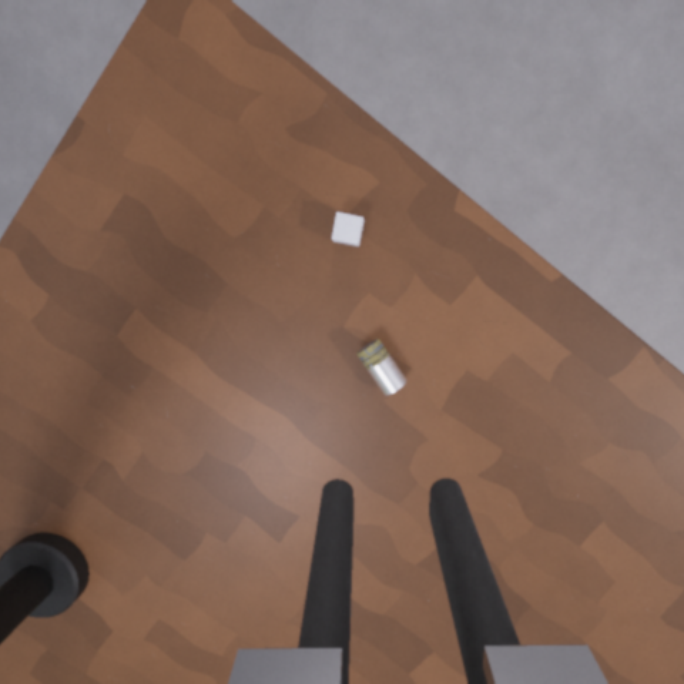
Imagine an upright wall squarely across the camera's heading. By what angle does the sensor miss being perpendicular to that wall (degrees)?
10

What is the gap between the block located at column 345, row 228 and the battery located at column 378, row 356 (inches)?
3.5

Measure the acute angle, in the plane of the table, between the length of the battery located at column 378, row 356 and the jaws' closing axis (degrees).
56

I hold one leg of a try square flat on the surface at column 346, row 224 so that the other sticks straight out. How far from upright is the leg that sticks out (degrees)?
0

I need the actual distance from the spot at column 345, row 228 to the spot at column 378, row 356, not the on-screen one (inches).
4.8

